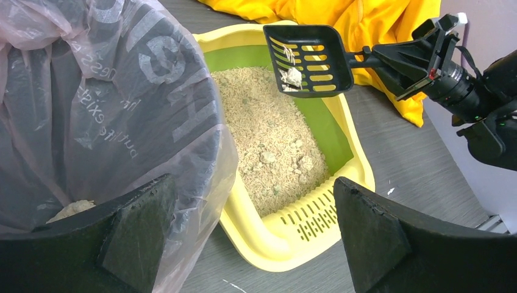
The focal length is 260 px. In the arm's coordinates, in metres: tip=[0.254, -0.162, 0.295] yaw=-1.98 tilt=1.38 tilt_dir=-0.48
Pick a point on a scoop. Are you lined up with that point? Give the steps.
Scoop: pixel (308, 58)
Going straight down, the gripper lands at: (225, 207)
Error right in the picture ≈ 0.108 m
Error up in the picture ≈ 0.223 m
Picture right, in the arm's axes = (cos(yaw), sin(yaw)) = (cos(-1.98), sin(-1.98)) = (-0.398, -0.917)
Picture up, in the arm's axes = (-sin(yaw), cos(yaw)) = (0.917, -0.398)
Move = error right · picture right + error up · picture up = 0.108 · (-0.398, -0.917) + 0.223 · (0.917, -0.398) = (0.162, -0.188) m
Target = tip + move = (0.254, -0.162) + (0.162, -0.188) = (0.416, -0.350) m
Length of the move = √(0.162² + (-0.188)²) = 0.248 m
Lined up (within 0.02 m)? 0.248 ≥ 0.02, so no
